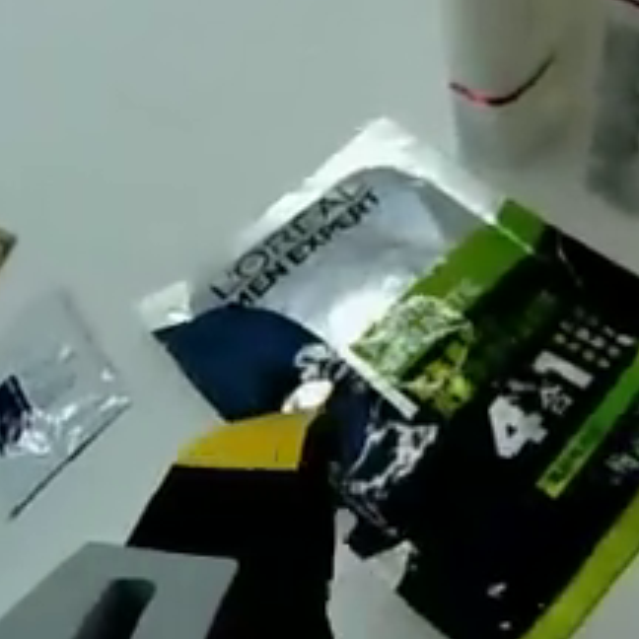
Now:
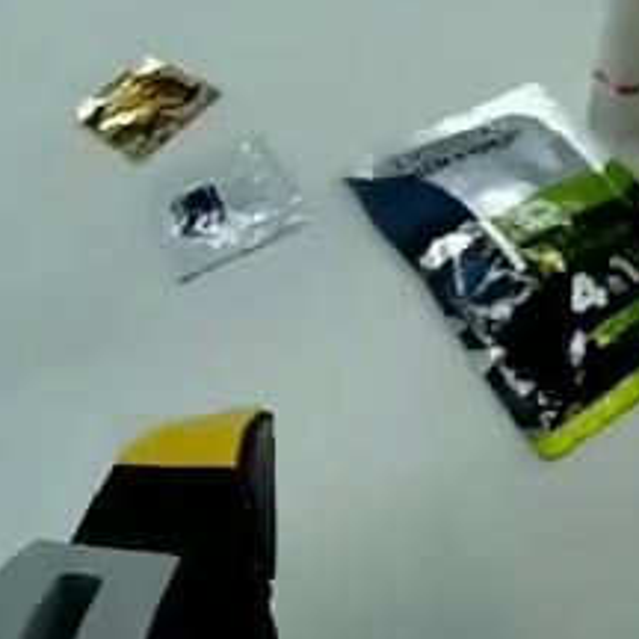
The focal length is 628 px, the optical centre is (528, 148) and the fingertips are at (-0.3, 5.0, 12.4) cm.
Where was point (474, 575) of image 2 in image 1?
out of view
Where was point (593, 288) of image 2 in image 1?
[520, 417]
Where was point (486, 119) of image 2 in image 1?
[326, 188]
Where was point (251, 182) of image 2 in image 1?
[57, 360]
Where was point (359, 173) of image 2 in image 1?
[172, 316]
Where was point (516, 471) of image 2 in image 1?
out of view
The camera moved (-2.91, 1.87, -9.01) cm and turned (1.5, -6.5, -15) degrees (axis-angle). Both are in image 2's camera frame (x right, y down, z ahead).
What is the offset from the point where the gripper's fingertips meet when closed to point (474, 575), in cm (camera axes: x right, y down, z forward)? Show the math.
Same point in image 1: out of view, so can't triangulate
Depth ~ 16.3 cm
Right of the camera ~ -1.7 cm
Down from the camera ~ 13.4 cm
Offset = (right, down, depth) - fingertips = (-1.7, 13.4, 16.3) - (-0.3, 5.0, 12.4) = (-1.4, 8.4, 3.9) cm
Between the fingers? no
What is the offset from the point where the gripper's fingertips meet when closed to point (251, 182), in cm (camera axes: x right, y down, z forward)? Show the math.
Same point in image 1: (57, 360)
Lens distortion: too large to triangulate
Depth ~ 26.4 cm
Right of the camera ~ -12.5 cm
Down from the camera ~ 1.5 cm
Offset = (right, down, depth) - fingertips = (-12.5, 1.5, 26.4) - (-0.3, 5.0, 12.4) = (-12.2, -3.5, 14.0) cm
Between the fingers? no
